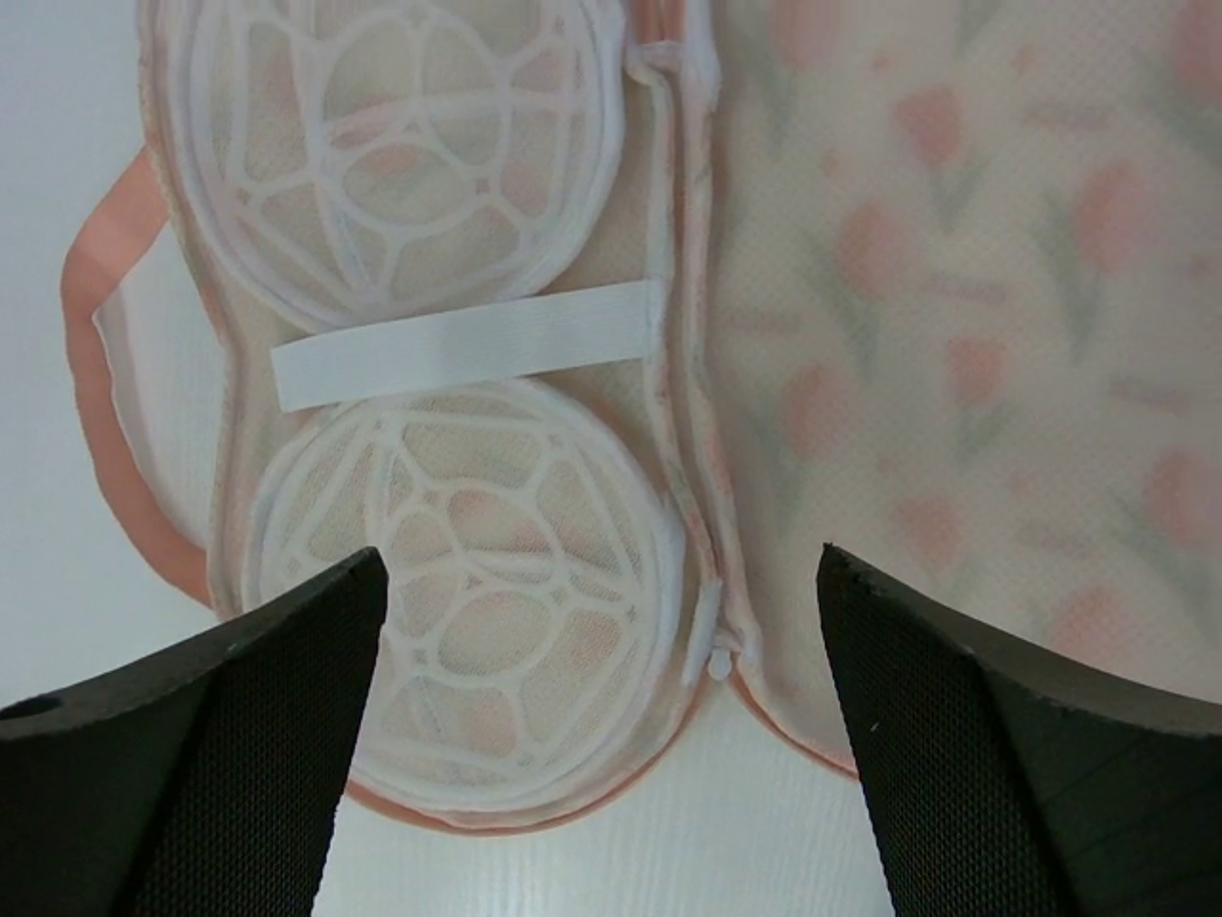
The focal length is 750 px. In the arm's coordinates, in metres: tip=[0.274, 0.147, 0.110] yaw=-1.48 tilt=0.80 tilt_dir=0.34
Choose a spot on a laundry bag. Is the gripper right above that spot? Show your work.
Laundry bag: at (478, 631)
Spot straight below the gripper: (668, 502)
Offset right in the picture ≈ -0.072 m
Offset up in the picture ≈ -0.052 m
Picture right, in the arm's axes = (cos(yaw), sin(yaw)) = (cos(-1.48), sin(-1.48)) = (0.091, -0.996)
Picture up, in the arm's axes = (-sin(yaw), cos(yaw)) = (0.996, 0.091)
Move = offset right × picture right + offset up × picture up = -0.072 × (0.091, -0.996) + (-0.052) × (0.996, 0.091) = (-0.058, 0.067) m
Goal = tip + move = (0.274, 0.147) + (-0.058, 0.067) = (0.216, 0.214) m
Distance to move = √((-0.058)² + 0.067²) = 0.089 m
Lined up (within 0.02 m)? 0.089 ≥ 0.02, so no
